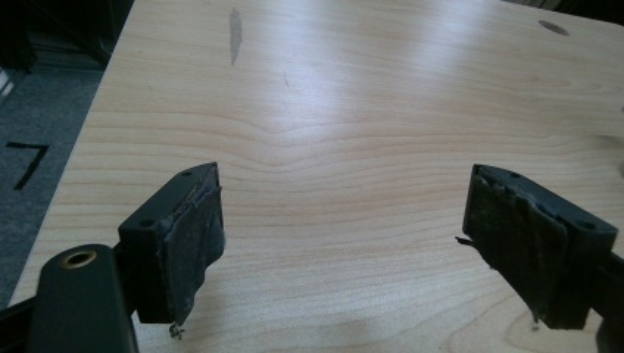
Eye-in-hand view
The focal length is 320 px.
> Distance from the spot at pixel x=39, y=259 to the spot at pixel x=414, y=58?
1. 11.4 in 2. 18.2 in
1. 11.4 in
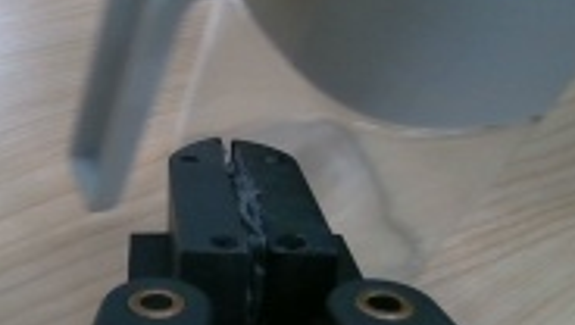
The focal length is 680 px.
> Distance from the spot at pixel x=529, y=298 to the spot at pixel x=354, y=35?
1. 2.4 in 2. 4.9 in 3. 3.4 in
2. 4.9 in
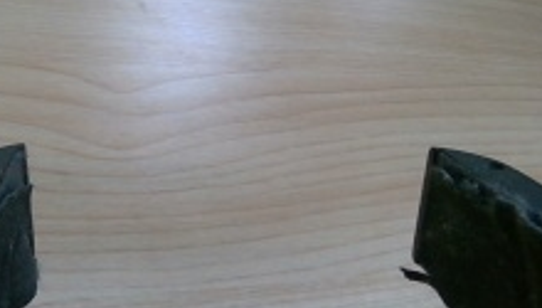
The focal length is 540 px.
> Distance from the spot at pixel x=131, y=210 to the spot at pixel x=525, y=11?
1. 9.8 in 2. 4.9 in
1. 9.8 in
